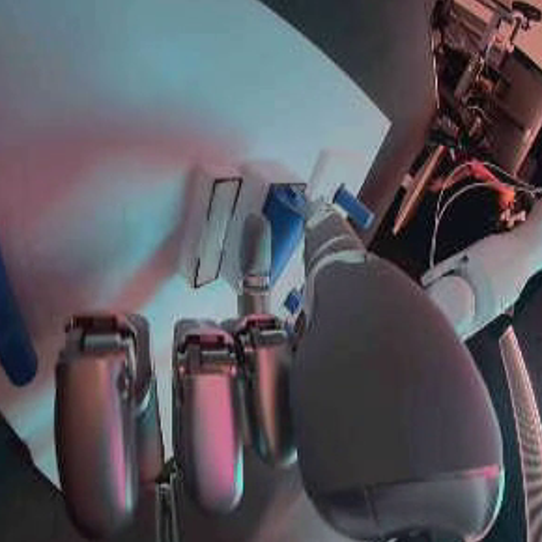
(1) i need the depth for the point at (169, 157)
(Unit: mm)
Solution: 100 millimetres
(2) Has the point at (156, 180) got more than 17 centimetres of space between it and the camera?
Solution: No
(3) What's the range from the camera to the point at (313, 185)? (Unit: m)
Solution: 0.205 metres
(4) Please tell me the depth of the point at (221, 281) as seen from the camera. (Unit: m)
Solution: 0.182 metres
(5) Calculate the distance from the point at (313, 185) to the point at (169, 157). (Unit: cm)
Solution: 13.2 centimetres
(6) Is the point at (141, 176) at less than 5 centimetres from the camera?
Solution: No
